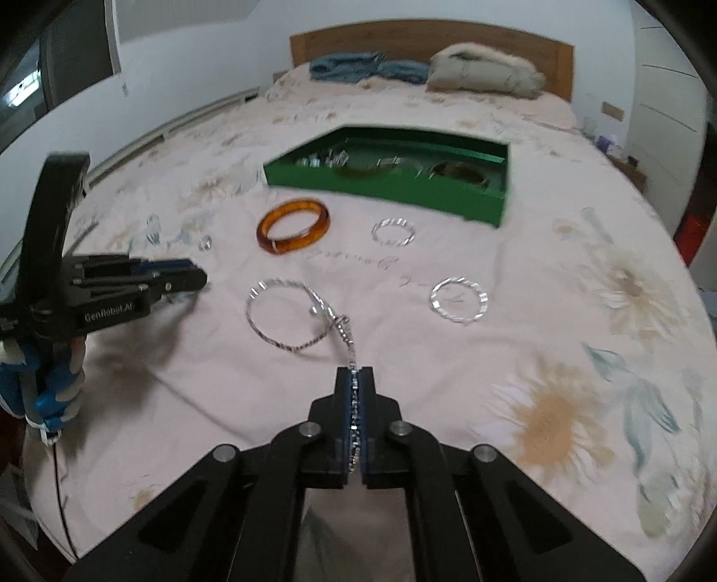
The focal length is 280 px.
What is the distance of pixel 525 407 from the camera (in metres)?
0.124

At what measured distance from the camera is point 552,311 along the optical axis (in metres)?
0.161

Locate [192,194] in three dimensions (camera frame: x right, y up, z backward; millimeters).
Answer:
(-266, 175, -367)

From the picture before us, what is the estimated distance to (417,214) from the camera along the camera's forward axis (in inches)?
10.03

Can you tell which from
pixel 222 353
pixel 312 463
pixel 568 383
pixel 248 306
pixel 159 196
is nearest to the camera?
pixel 312 463

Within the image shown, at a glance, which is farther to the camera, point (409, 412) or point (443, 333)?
point (443, 333)

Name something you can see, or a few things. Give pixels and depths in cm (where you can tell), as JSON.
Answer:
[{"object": "small ring", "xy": [205, 244]}, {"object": "amber bangle", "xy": [293, 226]}, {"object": "silver chain necklace", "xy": [291, 313]}, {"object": "green tray", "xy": [448, 192], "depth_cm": 23.5}]

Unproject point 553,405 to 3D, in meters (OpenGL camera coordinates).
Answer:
(0.114, -0.060, -0.120)

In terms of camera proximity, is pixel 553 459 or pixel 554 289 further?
pixel 554 289

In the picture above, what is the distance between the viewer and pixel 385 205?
0.271m

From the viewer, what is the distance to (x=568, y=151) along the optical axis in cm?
44.0

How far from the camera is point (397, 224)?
24.6cm

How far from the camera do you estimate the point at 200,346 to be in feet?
0.582

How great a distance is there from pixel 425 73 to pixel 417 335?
1472 mm

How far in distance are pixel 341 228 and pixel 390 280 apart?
0.081 metres

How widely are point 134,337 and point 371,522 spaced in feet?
0.770

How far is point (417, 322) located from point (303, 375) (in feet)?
0.259

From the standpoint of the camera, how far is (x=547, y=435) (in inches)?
4.32
